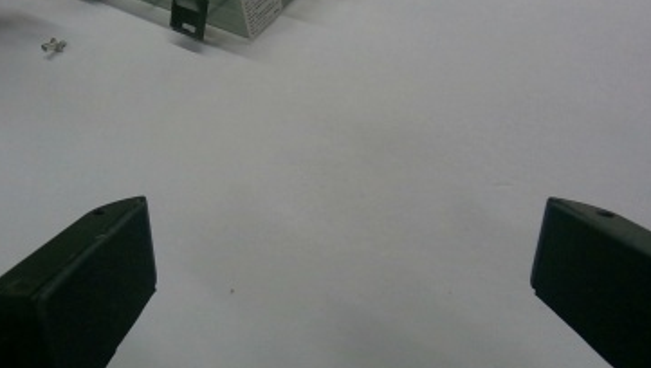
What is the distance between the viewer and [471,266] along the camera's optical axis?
0.168 m

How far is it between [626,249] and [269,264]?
0.130 m

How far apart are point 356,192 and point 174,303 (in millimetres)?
97

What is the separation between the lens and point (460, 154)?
0.650 feet

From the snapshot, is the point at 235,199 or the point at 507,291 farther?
the point at 235,199

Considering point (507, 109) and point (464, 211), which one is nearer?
point (464, 211)

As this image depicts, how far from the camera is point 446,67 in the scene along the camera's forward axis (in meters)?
0.231

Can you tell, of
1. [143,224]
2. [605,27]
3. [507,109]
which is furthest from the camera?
[605,27]

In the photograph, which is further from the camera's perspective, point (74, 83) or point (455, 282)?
point (74, 83)

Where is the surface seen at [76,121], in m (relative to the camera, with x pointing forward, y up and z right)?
(0.227, 0.037, -0.150)

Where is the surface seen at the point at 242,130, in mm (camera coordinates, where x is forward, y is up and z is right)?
(215, 29, -46)

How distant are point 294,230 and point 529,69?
0.160m

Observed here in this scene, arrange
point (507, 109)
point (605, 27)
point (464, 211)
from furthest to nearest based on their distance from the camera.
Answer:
point (605, 27)
point (507, 109)
point (464, 211)

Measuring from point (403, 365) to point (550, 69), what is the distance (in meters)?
0.180

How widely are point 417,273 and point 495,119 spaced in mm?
96

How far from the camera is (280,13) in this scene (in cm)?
26.4

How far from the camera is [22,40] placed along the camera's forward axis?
0.901 feet

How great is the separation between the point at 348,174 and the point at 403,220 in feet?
0.117

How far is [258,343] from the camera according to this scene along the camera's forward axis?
0.509ft

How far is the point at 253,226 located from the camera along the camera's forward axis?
0.184 m

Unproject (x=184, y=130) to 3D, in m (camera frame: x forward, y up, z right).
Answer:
(0.218, 0.030, -0.080)

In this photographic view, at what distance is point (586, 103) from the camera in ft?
0.691

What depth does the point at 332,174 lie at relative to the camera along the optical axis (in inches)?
7.74
